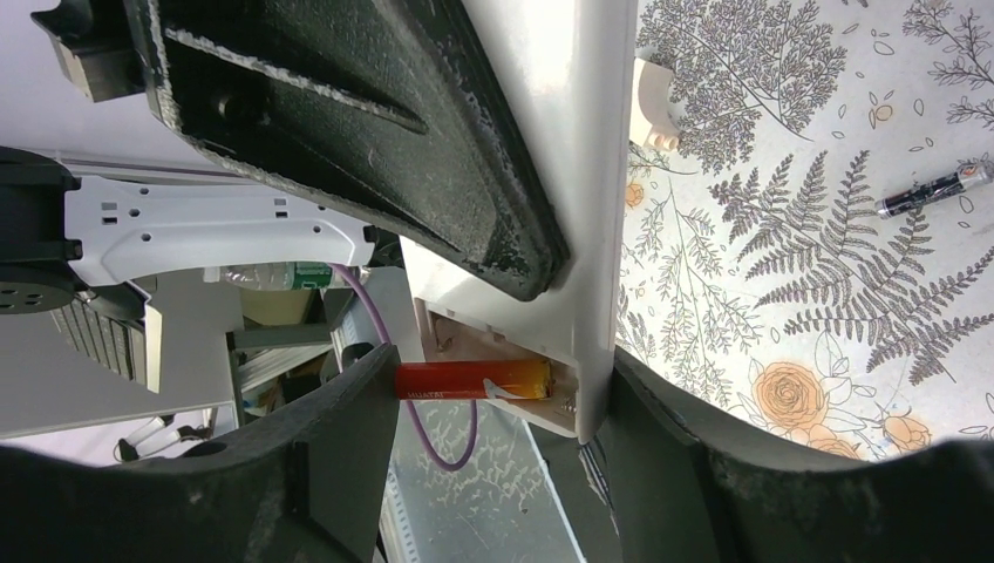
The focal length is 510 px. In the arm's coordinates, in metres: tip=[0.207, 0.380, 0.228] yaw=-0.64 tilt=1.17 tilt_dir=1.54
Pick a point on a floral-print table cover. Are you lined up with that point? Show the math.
Floral-print table cover: at (805, 307)
Going straight down, the gripper lands at: (499, 349)
Error right in the image ≈ -0.011 m, ignoring height (the point only appears right of the landing spot because of the viewpoint)
Error up in the image ≈ 0.003 m
Image right, in the arm's axes = (cos(yaw), sin(yaw)) = (cos(-0.64), sin(-0.64)) = (0.802, -0.597)
Image up, in the arm's axes = (-sin(yaw), cos(yaw)) = (0.597, 0.802)
Move = error right · image right + error up · image up = -0.011 · (0.802, -0.597) + 0.003 · (0.597, 0.802) = (-0.007, 0.009) m
Goal = tip + move = (0.207, 0.380) + (-0.007, 0.009) = (0.200, 0.389) m
Length of the move = √((-0.007)² + 0.009²) = 0.011 m
Lined up (within 0.02 m)? 0.011 < 0.02, so yes
